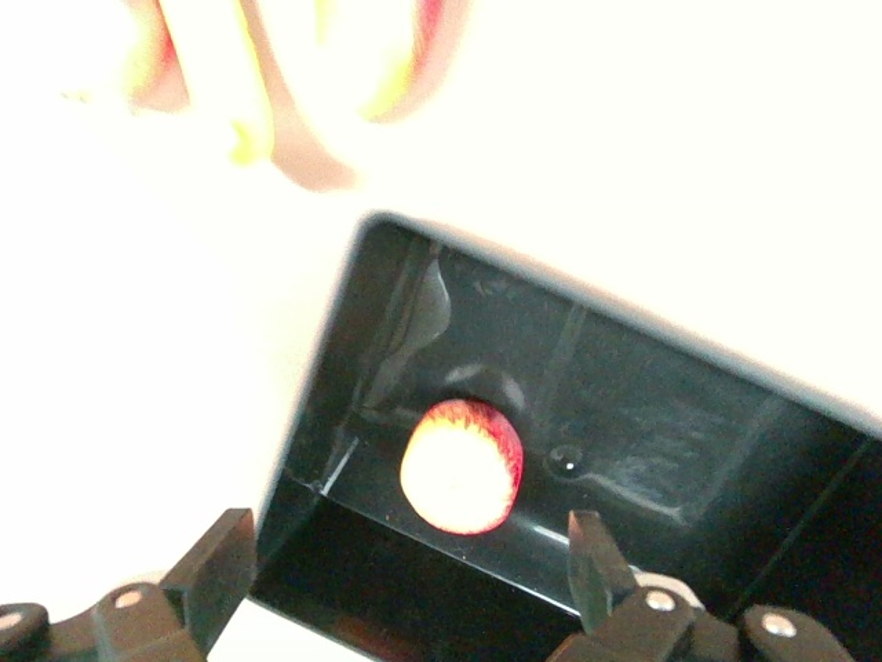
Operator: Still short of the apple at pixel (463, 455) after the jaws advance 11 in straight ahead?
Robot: no
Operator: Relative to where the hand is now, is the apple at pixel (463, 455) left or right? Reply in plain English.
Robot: Relative to the gripper, the apple at pixel (463, 455) is on the right.
